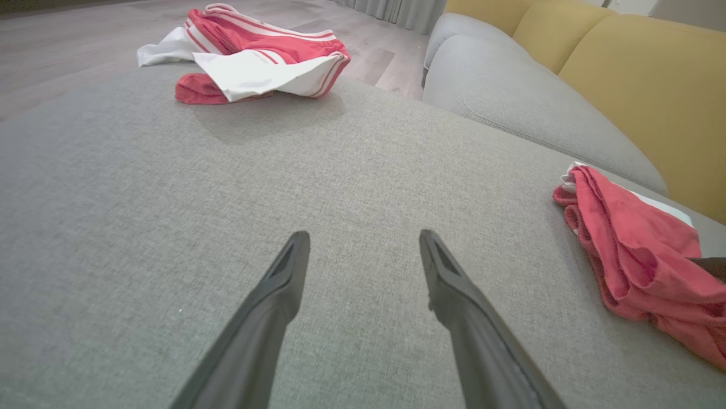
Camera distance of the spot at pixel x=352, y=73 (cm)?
Looks like 155.1 cm.
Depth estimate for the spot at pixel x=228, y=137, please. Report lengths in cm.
23.2 cm or so.
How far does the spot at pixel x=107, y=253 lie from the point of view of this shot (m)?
The spot at pixel x=107, y=253 sits about 0.150 m away.
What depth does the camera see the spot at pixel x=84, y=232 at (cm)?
15.4 cm from the camera.
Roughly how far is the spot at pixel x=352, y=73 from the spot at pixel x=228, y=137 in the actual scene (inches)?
About 59.6 in apart.
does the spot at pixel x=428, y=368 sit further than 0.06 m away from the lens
Yes.
